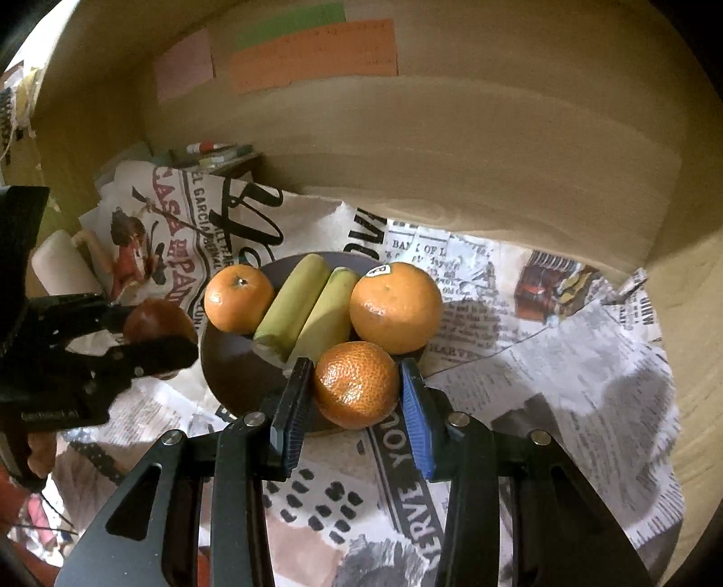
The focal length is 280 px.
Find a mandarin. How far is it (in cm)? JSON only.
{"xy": [356, 385], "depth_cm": 10.0}
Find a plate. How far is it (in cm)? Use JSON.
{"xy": [226, 370], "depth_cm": 20.7}
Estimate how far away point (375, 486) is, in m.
0.150
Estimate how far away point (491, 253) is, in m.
0.279
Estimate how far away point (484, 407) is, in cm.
17.9
